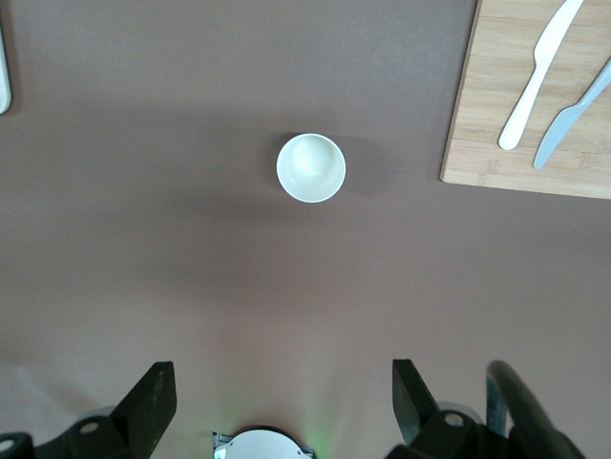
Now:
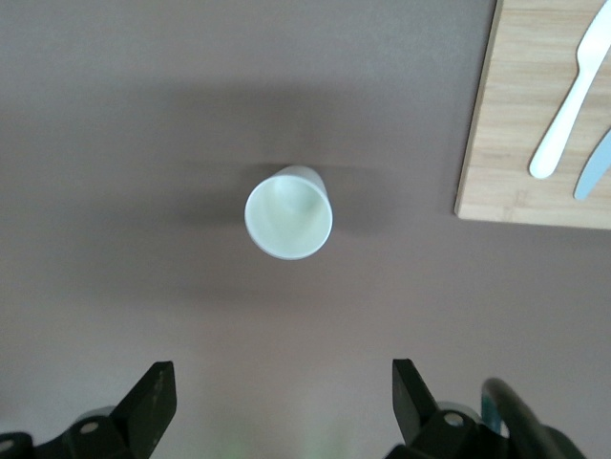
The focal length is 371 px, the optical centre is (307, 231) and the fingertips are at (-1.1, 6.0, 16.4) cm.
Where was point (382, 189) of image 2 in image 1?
[382, 157]
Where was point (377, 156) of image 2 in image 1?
[379, 129]
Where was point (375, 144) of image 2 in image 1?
[378, 120]
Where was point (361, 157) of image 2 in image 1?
[366, 130]
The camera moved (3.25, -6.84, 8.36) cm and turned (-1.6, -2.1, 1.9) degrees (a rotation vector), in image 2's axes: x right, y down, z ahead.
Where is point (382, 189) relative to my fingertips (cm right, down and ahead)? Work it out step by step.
Match in image 1: (382, 157)
Lens distortion: small
Corrected for the turn = (382, 157) rotated by (1.6, 2.1, -1.9) degrees = (394, 143)
Shift in y = 143 - 189 = -46 px
Pixels from centre = 143 - 231 = -88 px
Depth = (focal length × move down - pixels from centre × move ahead) / shift = (371 × (-6.84) - (-88) × 8.36) / (-46) = (-2537.64 - (-735.68)) / (-46) = -1801.96 / (-46) = 39.2 cm
Right of the camera = (x - centre x) × depth / focal length = (382 - 307) × 39.2 / 371 = 7.9 cm
Down from the camera = (y - centre y) × depth / focal length = (189 - 231) × 39.2 / 371 = -4.4 cm
From the fingertips = (right, down, depth) - fingertips = (7.9, -4.4, 39.2) - (-1.1, 6.0, 16.4) = (9.0, -10.4, 22.8) cm
If I closed now, would that point be between the fingertips? no
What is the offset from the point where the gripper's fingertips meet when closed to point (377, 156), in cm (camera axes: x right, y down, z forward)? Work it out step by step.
Match in image 1: (379, 129)
Lens distortion: small
Corrected for the turn = (379, 129) rotated by (1.6, 2.1, -1.9) degrees = (390, 114)
Shift in y = 114 - 156 = -42 px
Pixels from centre = 114 - 231 = -117 px
Depth = (focal length × move down - pixels from centre × move ahead) / shift = (371 × (-6.84) - (-117) × 8.36) / (-42) = (-2537.64 - (-978.12)) / (-42) = -1559.52 / (-42) = 37.1 cm
Right of the camera = (x - centre x) × depth / focal length = (377 - 307) × 37.1 / 371 = 7.0 cm
Down from the camera = (y - centre y) × depth / focal length = (156 - 231) × 37.1 / 371 = -7.5 cm
From the fingertips = (right, down, depth) - fingertips = (7.0, -7.5, 37.1) - (-1.1, 6.0, 16.4) = (8.1, -13.5, 20.7) cm
If I closed now, would that point be between the fingertips? no
